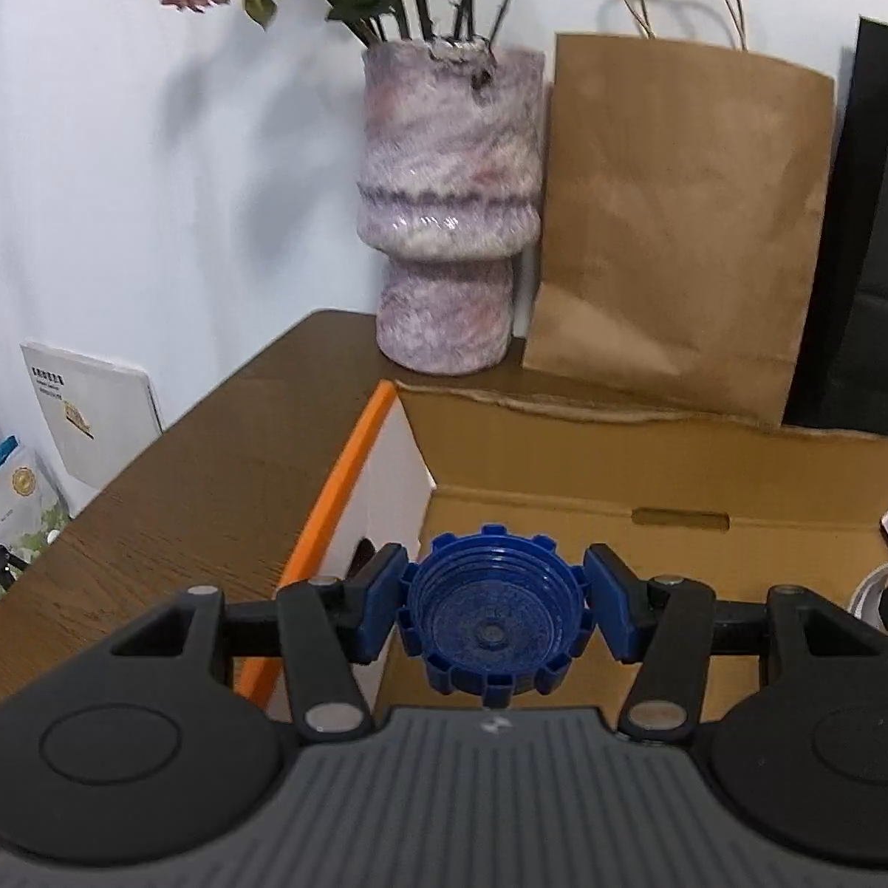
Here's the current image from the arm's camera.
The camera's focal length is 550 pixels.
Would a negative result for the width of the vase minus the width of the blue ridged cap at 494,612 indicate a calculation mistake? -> Yes
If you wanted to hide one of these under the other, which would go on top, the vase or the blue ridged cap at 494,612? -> The vase
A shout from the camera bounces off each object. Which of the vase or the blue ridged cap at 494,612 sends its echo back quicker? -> The blue ridged cap
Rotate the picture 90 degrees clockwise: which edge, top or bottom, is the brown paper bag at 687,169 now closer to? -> Bottom
